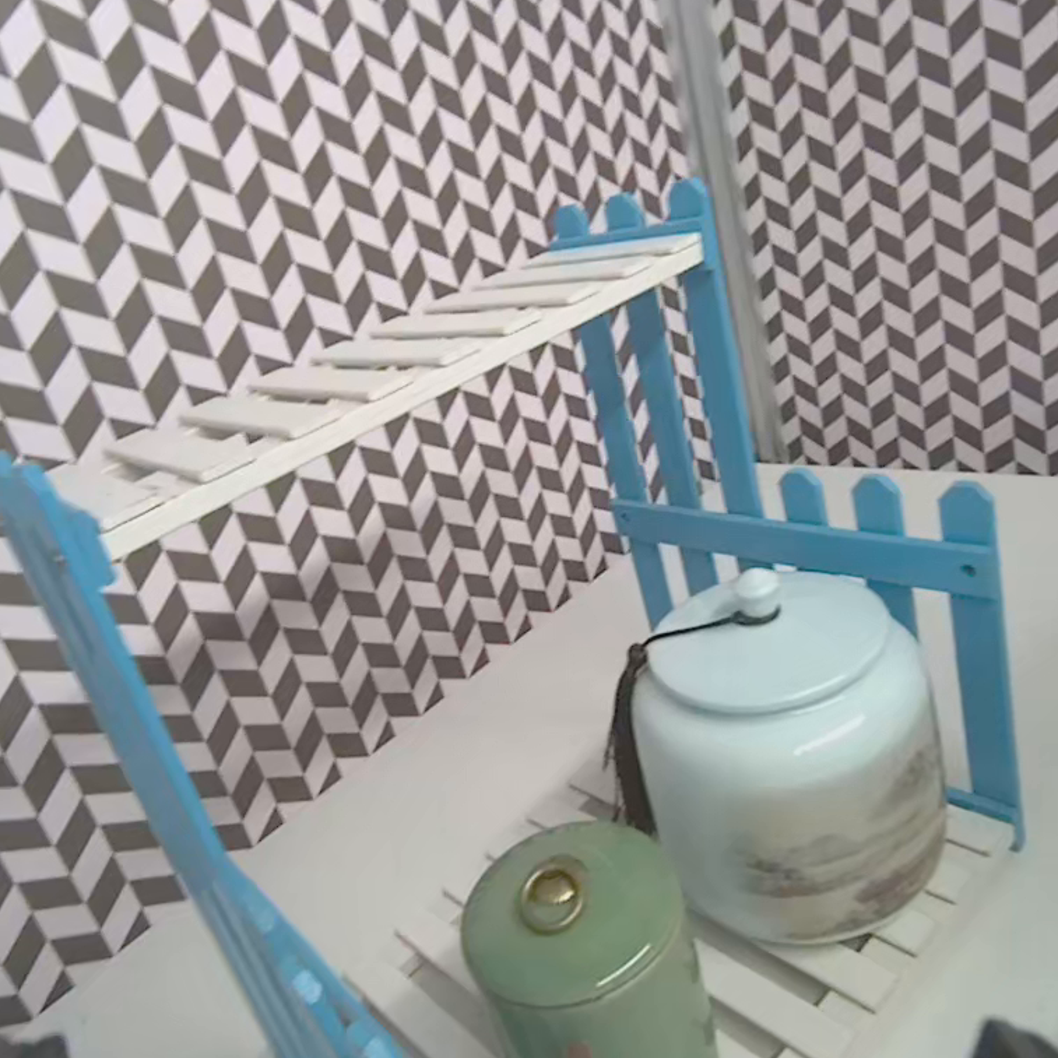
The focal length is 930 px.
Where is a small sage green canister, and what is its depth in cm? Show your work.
Position in the image: (582, 958)
Endpoints: (500, 1037), (694, 958)
Size in the image = √((694 − 500)² + (1037 − 958)²) = 209 px
Actual size ≈ 7.2 cm
Distance from the camera = focal length × actual size / size in the image = 930 × 7.2 / 209 = 32.0 cm
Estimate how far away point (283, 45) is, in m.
0.579
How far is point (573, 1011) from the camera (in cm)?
31.3
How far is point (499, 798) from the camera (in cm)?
55.9
